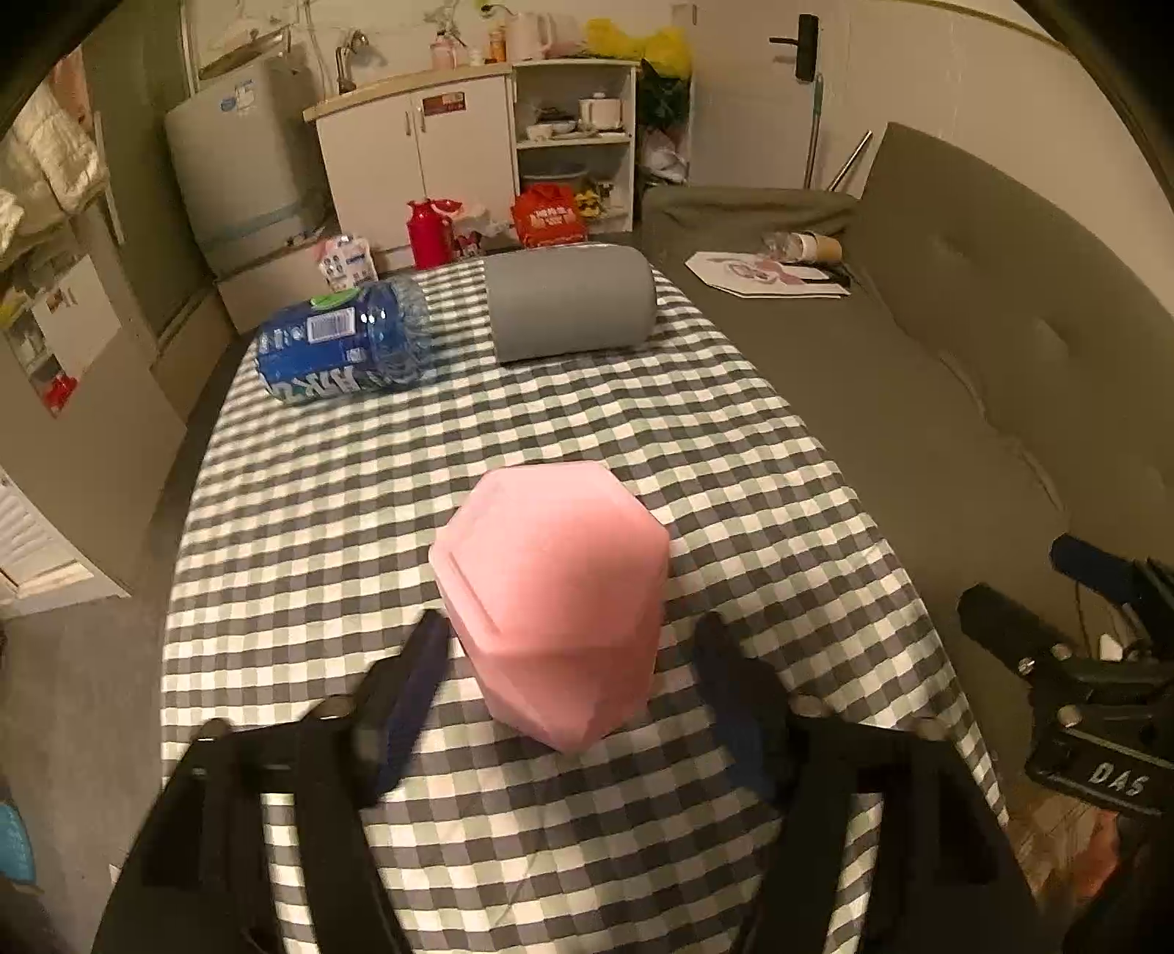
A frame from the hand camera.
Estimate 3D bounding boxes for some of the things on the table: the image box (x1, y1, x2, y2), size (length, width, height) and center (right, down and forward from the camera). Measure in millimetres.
pink faceted pot: [429, 462, 669, 752], [59, 48, 94], [-6, 49, 126] mm

